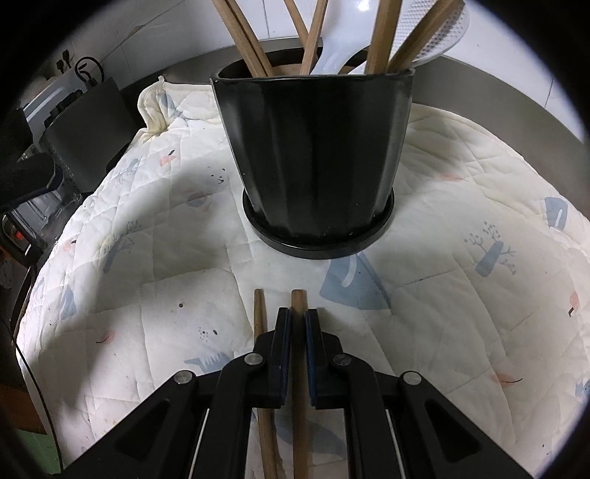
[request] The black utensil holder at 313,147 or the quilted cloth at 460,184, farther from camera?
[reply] the quilted cloth
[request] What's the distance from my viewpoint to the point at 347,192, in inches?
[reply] The depth is 4.1 in.
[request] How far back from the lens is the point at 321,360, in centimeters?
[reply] Looks like 8.0 cm.
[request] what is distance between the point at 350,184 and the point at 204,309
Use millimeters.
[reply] roughly 113 mm
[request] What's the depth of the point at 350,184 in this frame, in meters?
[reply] I'd say 0.099 m.
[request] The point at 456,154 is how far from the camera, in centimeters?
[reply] I'd say 16.5 cm.
